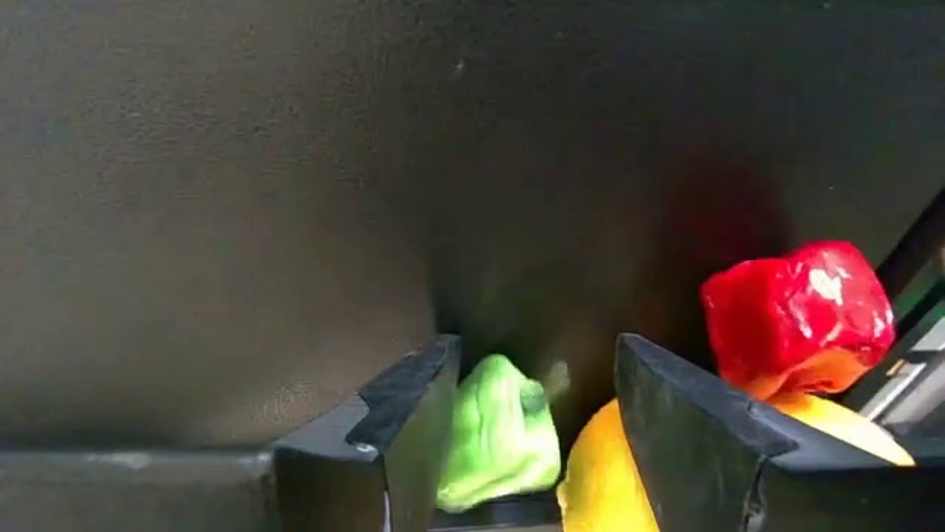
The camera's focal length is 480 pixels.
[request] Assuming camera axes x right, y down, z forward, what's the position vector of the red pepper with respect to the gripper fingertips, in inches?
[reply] (2.1, -0.4, -0.7)
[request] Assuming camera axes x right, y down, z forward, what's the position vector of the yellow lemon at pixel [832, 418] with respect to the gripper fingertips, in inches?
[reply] (2.4, 0.4, -0.6)
